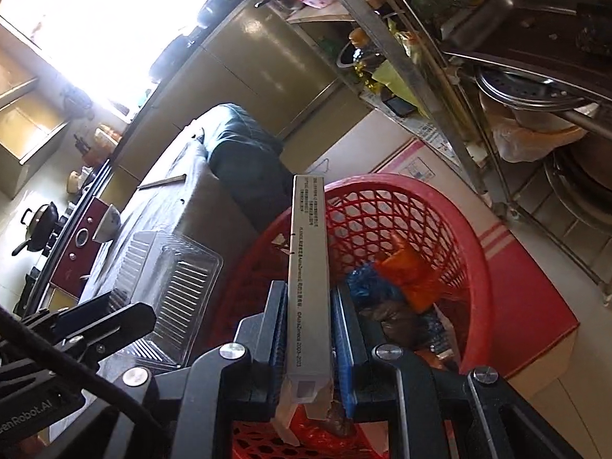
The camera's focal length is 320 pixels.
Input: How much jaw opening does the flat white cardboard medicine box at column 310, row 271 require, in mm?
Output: 15 millimetres
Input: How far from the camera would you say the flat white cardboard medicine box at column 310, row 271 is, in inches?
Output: 4.7 inches.
